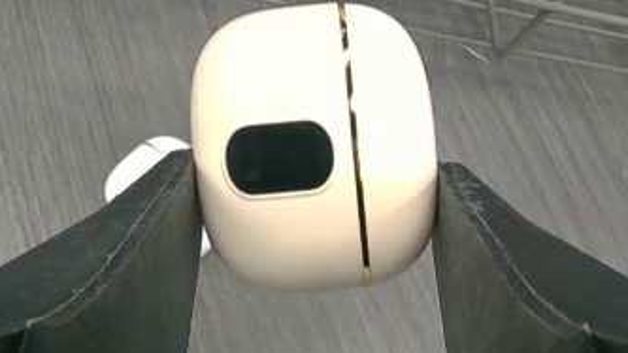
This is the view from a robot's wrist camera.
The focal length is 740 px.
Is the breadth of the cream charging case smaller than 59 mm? yes
